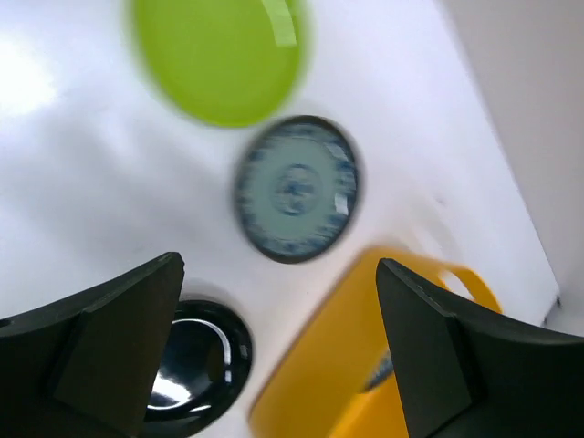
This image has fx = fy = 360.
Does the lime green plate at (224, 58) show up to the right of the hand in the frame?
no
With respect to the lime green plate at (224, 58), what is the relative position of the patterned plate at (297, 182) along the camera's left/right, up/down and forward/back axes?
6.3 cm to the right, then 9.7 cm down, then 6.8 cm forward
